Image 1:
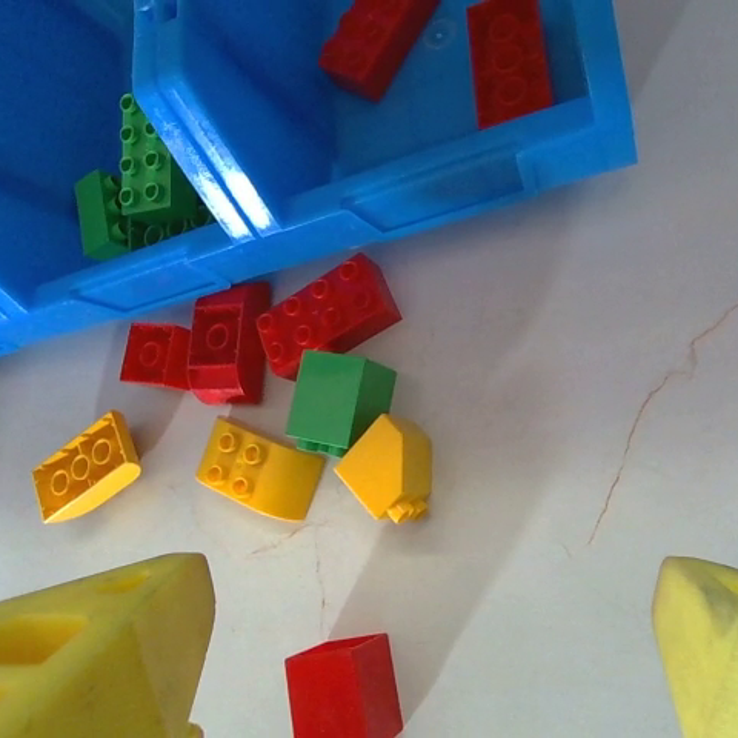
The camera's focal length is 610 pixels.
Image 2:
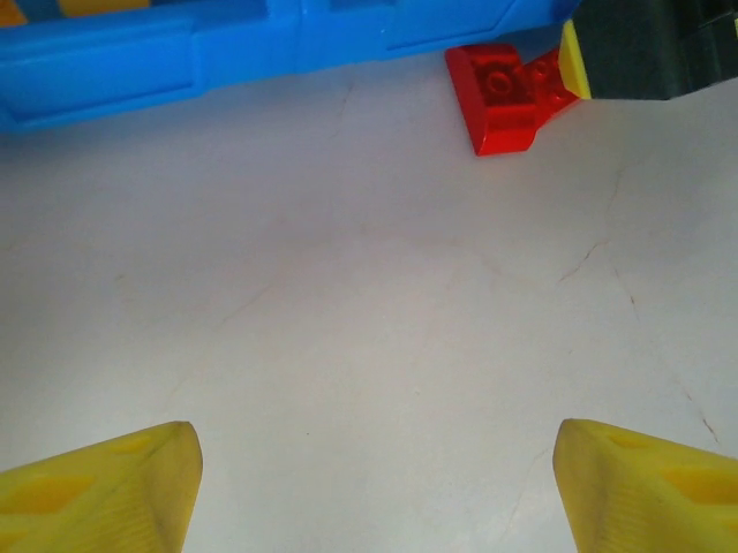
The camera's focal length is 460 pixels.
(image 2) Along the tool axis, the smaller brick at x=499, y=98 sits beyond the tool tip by 17.5 cm.
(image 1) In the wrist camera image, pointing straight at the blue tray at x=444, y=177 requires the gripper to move up.
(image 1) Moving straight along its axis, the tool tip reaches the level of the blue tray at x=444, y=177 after 16.9 cm.
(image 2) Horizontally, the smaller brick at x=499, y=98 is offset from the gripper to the right.
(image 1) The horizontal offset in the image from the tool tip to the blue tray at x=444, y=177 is 0.4 cm to the right.
